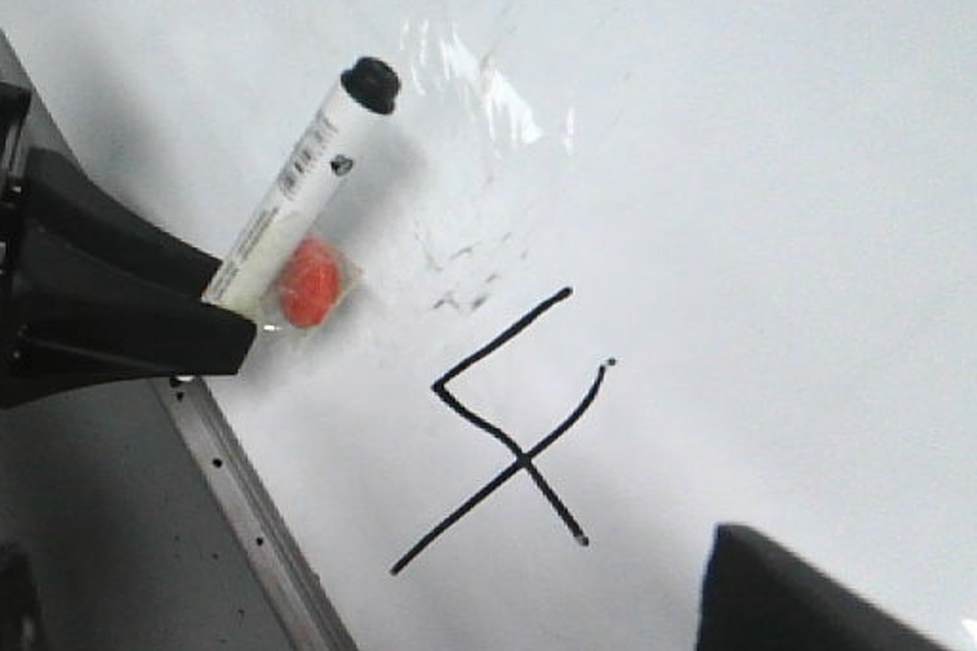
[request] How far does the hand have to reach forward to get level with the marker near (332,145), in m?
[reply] 0.145 meters
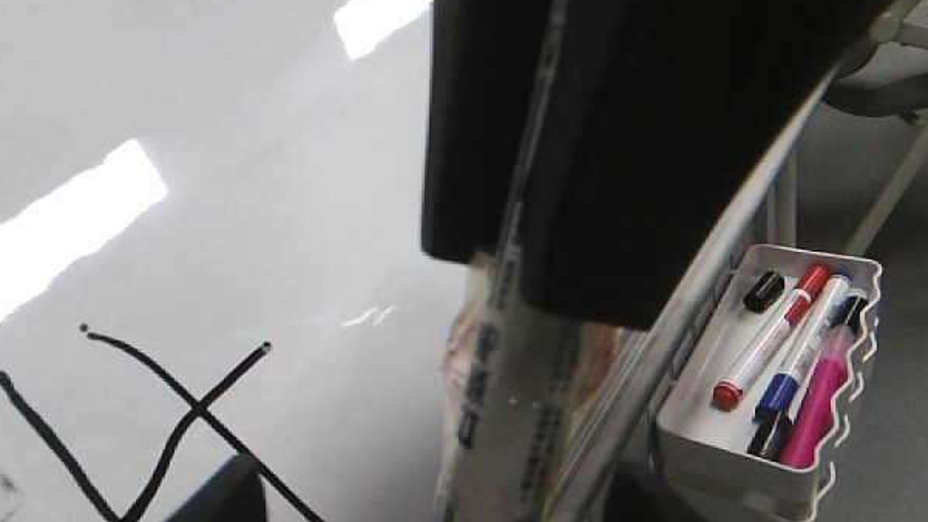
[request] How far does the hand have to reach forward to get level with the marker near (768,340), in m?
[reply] 0.344 meters
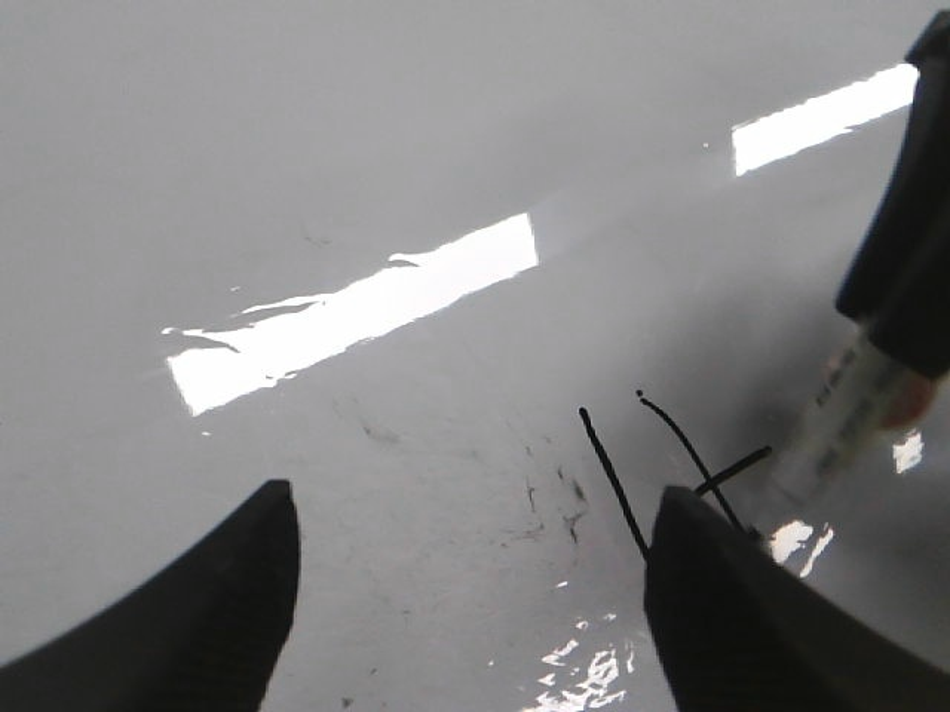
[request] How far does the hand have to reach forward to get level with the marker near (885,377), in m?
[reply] 0.084 meters
